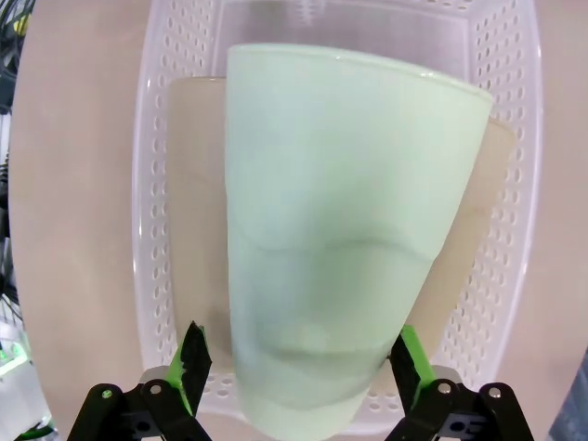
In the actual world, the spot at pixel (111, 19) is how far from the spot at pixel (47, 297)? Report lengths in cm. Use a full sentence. distance from the spot at pixel (111, 19) to the spot at pixel (47, 297) is roughly 26.4 cm
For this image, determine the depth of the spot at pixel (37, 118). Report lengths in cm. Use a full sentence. The distance from the camera to the spot at pixel (37, 118) is 23.7 cm.
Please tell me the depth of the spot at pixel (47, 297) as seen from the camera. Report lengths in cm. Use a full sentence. The distance from the camera to the spot at pixel (47, 297) comes out to 26.3 cm.
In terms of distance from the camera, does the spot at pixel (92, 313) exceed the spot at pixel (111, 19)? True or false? True
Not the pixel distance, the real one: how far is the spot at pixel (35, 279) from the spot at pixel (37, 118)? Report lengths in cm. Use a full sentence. A straight line from the spot at pixel (35, 279) to the spot at pixel (37, 118) would be 15.6 cm long.
